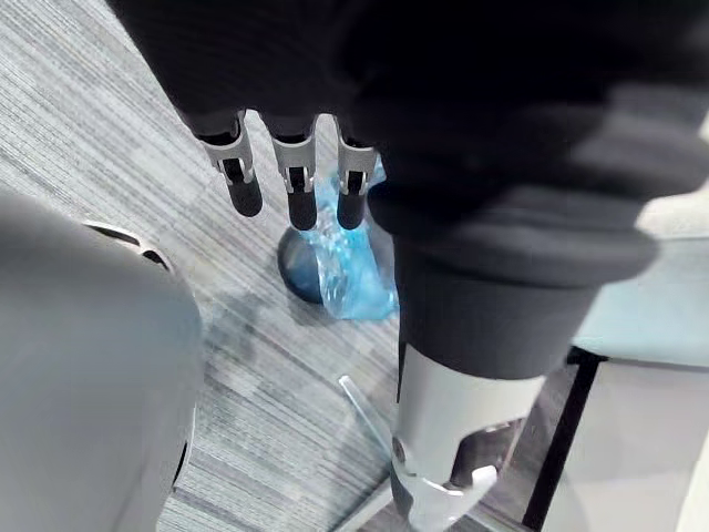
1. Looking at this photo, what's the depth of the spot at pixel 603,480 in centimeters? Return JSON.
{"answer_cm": 81.9}
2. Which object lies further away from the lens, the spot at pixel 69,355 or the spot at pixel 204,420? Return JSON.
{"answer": "spot at pixel 204,420"}
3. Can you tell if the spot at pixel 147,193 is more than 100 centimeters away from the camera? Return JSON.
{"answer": false}
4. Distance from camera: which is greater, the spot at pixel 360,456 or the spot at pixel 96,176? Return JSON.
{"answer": "spot at pixel 360,456"}
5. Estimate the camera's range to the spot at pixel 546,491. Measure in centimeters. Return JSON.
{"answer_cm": 87.3}
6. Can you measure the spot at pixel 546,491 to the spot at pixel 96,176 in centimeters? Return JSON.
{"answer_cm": 118.3}
